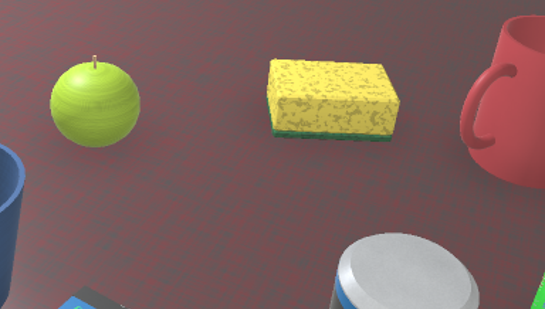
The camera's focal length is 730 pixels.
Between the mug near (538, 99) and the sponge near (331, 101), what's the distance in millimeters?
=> 152 millimetres
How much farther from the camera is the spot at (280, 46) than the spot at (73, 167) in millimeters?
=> 211 millimetres
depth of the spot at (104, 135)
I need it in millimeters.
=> 532 millimetres
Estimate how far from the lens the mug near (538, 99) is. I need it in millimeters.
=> 542 millimetres
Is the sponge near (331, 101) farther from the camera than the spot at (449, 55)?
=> No
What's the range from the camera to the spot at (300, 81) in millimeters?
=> 598 millimetres
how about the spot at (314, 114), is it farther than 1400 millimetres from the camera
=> No
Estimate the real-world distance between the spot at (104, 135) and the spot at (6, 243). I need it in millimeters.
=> 160 millimetres
